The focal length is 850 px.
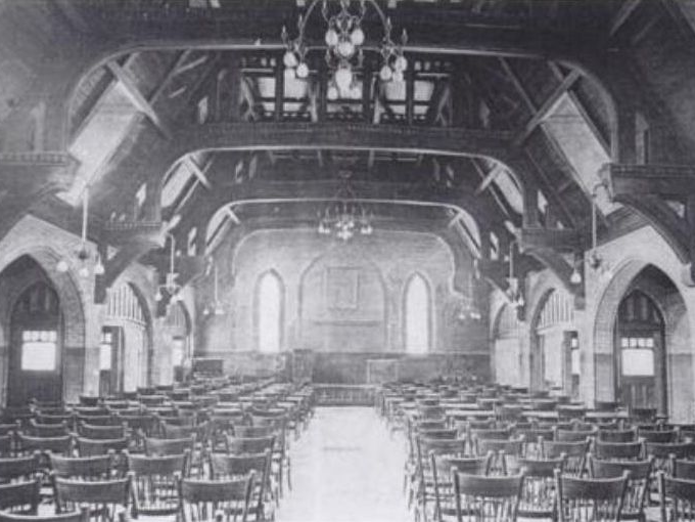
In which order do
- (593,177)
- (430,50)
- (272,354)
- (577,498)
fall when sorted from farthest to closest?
(272,354), (593,177), (430,50), (577,498)

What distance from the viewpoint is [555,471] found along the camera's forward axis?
5.63 metres

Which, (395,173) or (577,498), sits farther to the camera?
(395,173)

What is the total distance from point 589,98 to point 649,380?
7.17 m

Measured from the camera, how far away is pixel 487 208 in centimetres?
2298

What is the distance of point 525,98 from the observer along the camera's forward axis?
1620cm

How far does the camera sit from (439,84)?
65.9 feet

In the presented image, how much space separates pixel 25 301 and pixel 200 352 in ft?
37.7

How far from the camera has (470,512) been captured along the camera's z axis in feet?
19.4

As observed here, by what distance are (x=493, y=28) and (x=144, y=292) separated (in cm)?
1330

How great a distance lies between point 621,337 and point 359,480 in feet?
31.0

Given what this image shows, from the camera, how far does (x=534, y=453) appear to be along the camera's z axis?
10.6 metres

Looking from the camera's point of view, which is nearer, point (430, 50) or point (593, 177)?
point (430, 50)

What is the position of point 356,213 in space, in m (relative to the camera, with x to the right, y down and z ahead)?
(0.26, -1.43, 25.64)

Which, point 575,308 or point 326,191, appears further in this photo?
point 326,191

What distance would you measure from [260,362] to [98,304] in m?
12.6

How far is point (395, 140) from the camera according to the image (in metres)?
16.9

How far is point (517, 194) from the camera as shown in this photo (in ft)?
73.0

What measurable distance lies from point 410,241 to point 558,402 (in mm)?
16034

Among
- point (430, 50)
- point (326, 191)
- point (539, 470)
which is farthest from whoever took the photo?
point (326, 191)

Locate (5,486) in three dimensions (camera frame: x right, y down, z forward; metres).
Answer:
(-2.05, 1.35, 5.11)

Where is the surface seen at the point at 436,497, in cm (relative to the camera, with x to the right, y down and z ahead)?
(67, 178, 641)

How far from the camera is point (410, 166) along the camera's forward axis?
82.8 ft
